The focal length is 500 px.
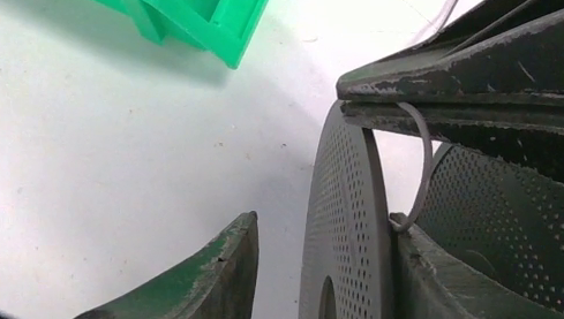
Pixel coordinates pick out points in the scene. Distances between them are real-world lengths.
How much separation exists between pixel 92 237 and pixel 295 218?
118mm

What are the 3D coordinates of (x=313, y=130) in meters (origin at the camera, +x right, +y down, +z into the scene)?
(0.020, -0.018, 0.314)

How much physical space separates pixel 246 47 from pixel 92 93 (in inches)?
3.85

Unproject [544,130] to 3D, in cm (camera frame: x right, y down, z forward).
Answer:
(5.4, -0.6, 9.8)

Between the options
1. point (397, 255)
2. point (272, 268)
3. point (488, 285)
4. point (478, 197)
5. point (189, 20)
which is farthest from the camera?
point (272, 268)

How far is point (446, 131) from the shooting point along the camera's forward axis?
11.9cm

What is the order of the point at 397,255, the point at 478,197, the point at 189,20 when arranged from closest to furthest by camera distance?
the point at 397,255
the point at 478,197
the point at 189,20

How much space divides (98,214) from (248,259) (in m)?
0.20

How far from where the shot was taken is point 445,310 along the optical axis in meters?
0.08

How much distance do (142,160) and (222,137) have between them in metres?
0.05

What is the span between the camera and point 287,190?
0.31 m

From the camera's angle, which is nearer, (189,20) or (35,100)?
(189,20)

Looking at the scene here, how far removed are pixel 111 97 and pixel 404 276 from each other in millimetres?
248

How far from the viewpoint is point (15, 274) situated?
292mm

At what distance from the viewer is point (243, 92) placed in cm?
31.5

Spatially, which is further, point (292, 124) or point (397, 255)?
point (292, 124)

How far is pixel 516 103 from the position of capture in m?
0.10

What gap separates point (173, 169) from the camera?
0.30 meters

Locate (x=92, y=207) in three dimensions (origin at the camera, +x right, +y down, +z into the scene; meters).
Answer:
(-0.109, 0.028, 0.300)

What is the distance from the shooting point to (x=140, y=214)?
0.30 meters

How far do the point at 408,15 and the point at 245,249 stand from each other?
0.842 ft

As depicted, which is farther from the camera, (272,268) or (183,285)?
(272,268)

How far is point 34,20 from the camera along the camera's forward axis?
1.034ft
